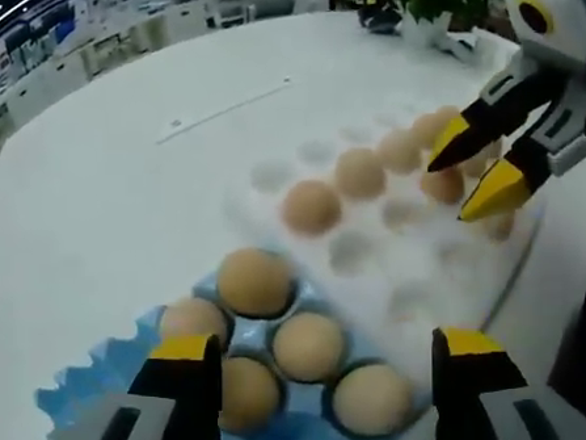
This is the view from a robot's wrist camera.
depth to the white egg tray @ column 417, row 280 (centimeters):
16.7
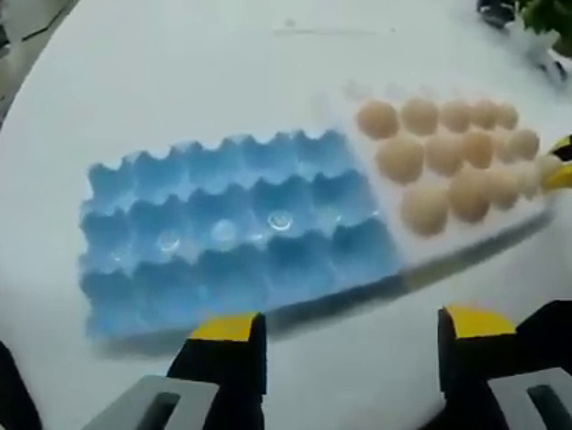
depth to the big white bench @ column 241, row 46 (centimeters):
37.1
